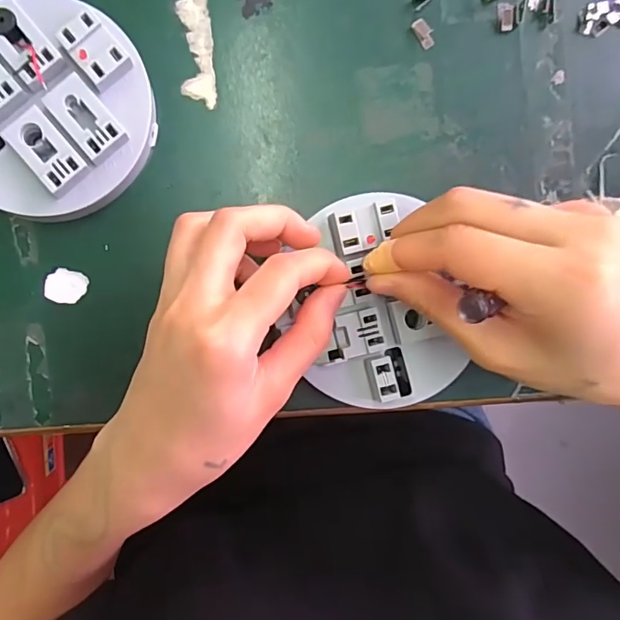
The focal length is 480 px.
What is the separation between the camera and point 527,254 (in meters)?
0.176

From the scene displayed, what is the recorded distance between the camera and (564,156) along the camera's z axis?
0.277 metres

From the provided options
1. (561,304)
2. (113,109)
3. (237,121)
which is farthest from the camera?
(237,121)

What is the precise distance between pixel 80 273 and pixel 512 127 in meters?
0.236

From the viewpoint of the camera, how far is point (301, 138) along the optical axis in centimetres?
25.3

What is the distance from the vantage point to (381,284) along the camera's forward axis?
0.211 metres

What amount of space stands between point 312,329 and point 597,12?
0.744 ft

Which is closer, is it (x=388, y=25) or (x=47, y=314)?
(x=47, y=314)

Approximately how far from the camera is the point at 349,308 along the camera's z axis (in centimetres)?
23.4

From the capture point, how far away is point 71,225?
0.224 meters

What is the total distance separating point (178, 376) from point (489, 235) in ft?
0.405

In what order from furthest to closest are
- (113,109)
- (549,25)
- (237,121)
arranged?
1. (549,25)
2. (237,121)
3. (113,109)

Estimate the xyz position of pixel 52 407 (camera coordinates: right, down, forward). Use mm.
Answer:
(-131, 49, 223)

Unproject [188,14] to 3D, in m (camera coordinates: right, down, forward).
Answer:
(-0.063, -0.150, 0.237)

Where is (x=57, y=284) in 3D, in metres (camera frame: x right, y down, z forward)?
(-0.129, -0.013, 0.225)

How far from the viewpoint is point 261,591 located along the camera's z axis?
0.233 metres

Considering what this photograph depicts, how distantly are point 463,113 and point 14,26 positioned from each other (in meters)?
0.223

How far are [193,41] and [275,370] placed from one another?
0.563 ft

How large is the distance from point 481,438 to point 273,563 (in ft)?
0.815

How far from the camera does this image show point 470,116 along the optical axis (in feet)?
0.873

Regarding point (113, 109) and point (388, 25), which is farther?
point (388, 25)

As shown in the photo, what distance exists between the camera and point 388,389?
0.779 ft

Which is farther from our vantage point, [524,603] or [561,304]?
[524,603]
